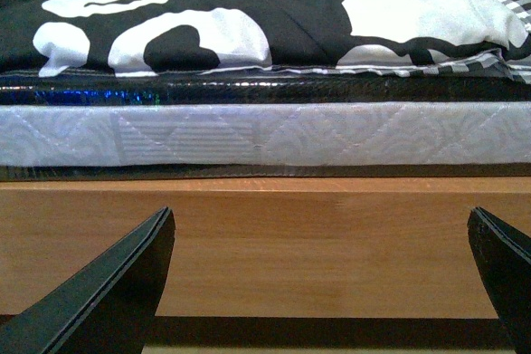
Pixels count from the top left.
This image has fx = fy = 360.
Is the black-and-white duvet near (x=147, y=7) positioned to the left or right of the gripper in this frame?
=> left
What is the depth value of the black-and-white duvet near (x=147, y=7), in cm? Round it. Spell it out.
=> thirty-one centimetres
